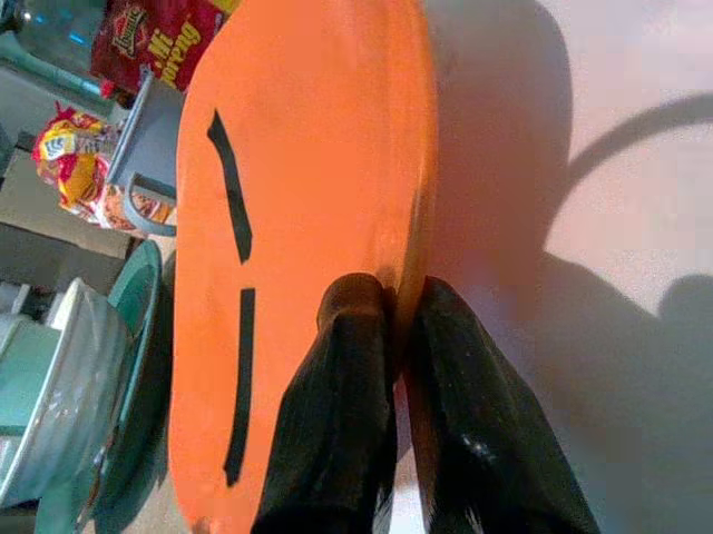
Operator: The spot at x=51, y=335 or the spot at x=672, y=251: which one is farther away from the camera? Return JSON.
Robot: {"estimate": "spot at x=51, y=335"}
Operator: How distant is the spot at x=626, y=179 from the spot at x=109, y=437, in cm? A rough figure will do. Return JSON.
Robot: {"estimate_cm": 31}
Operator: From this vantage point, how far off is the spot at x=626, y=179, in cm? A rough figure will do. Return JSON.
Robot: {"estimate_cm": 9}
Operator: distance from camera to the spot at x=323, y=320, in cm? A rough figure will do. Return JSON.
Robot: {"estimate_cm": 8}
Operator: Say the depth of the spot at x=125, y=183. Measure in cm. A rough figure will do. Return JSON.
Robot: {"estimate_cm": 28}
Operator: Is the spot at x=474, y=330 or is the spot at x=109, y=437 the farther one from the camera? Return JSON.
Robot: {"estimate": "spot at x=109, y=437"}
